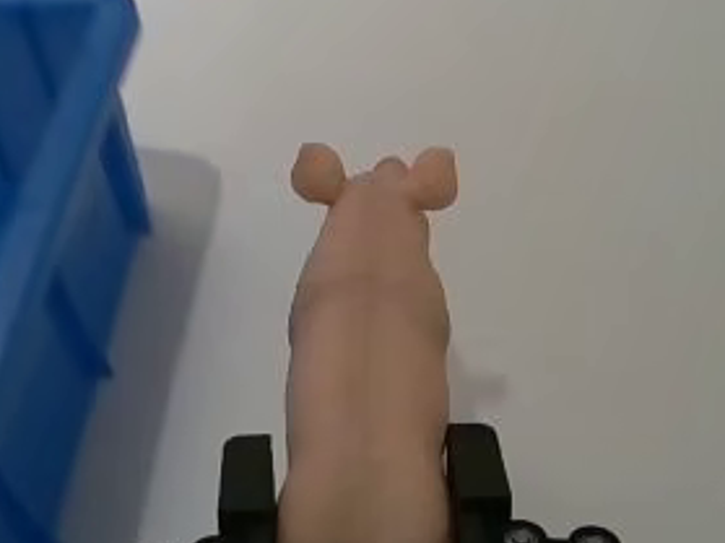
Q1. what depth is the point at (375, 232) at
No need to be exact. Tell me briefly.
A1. I'd say 18 cm.

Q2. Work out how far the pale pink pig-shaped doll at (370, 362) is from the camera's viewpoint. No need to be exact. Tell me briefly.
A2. Maybe 17 cm.

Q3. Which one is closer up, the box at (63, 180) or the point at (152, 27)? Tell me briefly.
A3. That would be the box at (63, 180).

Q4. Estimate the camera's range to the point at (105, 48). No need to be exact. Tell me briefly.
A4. Approximately 24 cm.

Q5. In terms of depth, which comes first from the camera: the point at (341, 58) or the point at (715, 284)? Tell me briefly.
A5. It looks like the point at (715, 284) is nearer.

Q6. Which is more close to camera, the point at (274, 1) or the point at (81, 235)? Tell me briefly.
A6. The point at (81, 235) is closest.

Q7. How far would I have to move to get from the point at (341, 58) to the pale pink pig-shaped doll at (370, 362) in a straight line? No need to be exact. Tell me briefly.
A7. roughly 19 cm

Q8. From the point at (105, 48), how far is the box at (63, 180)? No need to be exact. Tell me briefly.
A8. approx 4 cm

